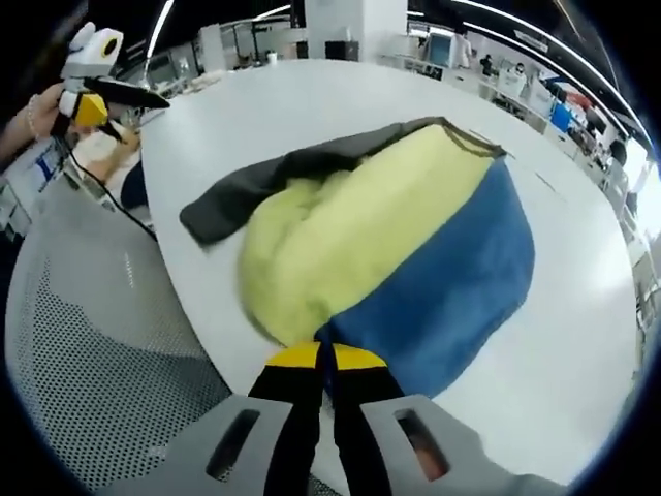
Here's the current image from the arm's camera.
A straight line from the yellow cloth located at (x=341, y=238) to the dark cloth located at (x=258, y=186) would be 0.120 m long.
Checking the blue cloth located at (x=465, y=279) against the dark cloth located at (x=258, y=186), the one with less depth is the blue cloth.
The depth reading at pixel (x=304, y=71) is 0.710 m.
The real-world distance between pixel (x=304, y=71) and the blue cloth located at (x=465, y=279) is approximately 0.990 m.
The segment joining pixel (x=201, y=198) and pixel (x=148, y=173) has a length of 0.236 m.
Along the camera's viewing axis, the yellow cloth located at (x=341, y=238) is 0.160 m out.
